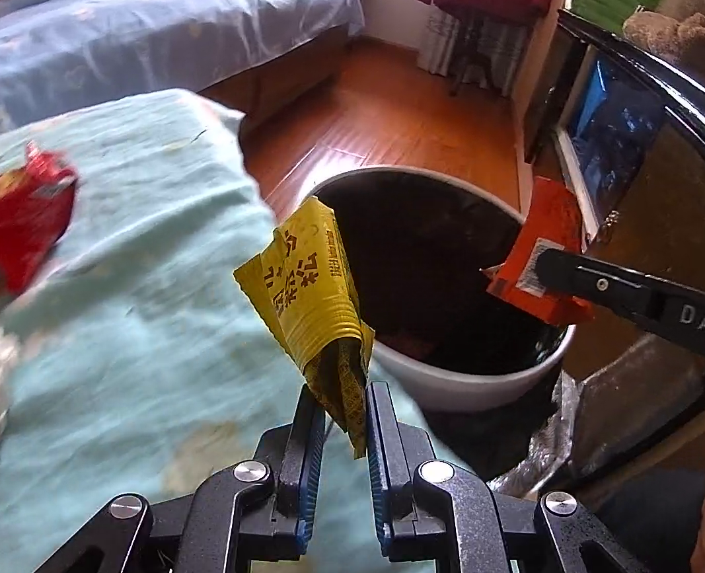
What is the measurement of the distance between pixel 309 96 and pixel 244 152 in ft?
1.818

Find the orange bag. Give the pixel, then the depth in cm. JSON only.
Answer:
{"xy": [542, 227], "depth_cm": 18.1}

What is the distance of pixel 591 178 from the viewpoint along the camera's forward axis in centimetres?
72.2

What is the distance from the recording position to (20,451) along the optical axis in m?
0.112

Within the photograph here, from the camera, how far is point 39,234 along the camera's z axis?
17.3cm

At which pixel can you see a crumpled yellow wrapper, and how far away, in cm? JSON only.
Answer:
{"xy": [309, 293], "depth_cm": 11.1}

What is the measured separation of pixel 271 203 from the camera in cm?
101.7

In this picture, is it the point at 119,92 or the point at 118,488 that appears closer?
the point at 118,488

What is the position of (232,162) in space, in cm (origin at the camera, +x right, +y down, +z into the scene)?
(-8.4, -8.8, 27.0)

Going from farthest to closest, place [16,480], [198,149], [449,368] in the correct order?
[449,368]
[198,149]
[16,480]

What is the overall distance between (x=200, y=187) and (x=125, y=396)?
0.140 meters

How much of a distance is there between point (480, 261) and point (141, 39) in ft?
2.140

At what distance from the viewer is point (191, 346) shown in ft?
0.528

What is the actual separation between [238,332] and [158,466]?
6.6 cm

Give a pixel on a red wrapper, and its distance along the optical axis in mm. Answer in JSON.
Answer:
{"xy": [23, 227], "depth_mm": 162}

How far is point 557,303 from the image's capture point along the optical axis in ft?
0.557

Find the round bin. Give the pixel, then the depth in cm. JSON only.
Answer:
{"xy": [464, 386], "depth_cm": 19.0}

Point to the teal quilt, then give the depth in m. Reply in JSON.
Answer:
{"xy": [148, 280], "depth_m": 0.181}

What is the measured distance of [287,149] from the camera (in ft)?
3.973

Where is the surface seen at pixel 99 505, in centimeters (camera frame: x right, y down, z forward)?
(-8.9, 7.7, 10.8)

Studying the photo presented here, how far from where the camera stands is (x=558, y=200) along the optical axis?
0.178 m

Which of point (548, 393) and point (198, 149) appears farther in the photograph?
point (198, 149)
